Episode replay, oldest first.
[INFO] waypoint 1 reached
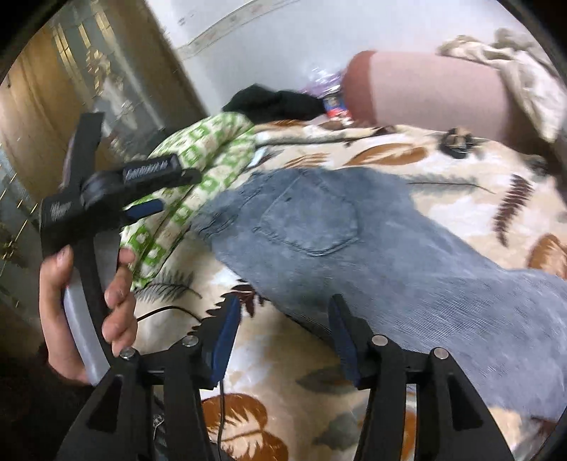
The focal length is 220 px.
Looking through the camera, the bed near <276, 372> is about nineteen centimetres away.
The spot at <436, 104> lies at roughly thirty-five centimetres from the camera.
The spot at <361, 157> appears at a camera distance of forty centimetres.
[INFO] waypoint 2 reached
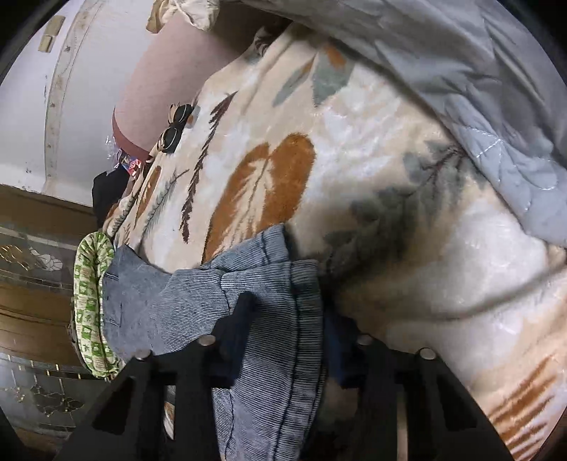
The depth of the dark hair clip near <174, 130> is thirty-three centimetres.
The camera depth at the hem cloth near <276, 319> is eleven centimetres.
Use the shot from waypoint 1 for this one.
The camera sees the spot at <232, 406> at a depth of eighteen centimetres.
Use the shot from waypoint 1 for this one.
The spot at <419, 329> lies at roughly fifteen centimetres from the camera.
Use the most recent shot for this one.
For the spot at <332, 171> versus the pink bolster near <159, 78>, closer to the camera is the spot at <332, 171>.
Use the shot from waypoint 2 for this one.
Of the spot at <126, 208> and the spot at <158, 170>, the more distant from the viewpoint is the spot at <126, 208>.
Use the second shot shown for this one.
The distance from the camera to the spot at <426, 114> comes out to ten centimetres.
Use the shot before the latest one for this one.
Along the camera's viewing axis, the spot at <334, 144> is forty-seven centimetres out.
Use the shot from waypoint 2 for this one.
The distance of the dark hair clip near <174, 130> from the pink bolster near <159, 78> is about seventeen centimetres.
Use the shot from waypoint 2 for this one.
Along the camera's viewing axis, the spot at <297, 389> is ten centimetres out.
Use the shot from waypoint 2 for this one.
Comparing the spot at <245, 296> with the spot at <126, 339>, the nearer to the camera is the spot at <245, 296>.
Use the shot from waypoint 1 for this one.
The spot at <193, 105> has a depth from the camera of ninety-six centimetres.
